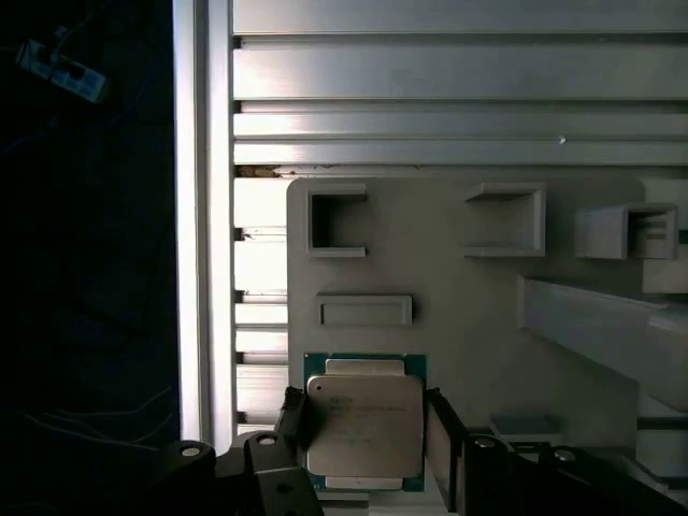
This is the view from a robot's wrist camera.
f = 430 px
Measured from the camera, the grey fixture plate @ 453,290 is 26.0 centimeters away.
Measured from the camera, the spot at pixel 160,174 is 109.3 centimeters away.
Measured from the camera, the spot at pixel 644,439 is 26.9 centimeters away.
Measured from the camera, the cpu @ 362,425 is 15.2 centimeters away.
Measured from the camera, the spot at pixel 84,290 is 111.6 centimeters away.
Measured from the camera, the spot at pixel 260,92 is 26.4 centimeters away.
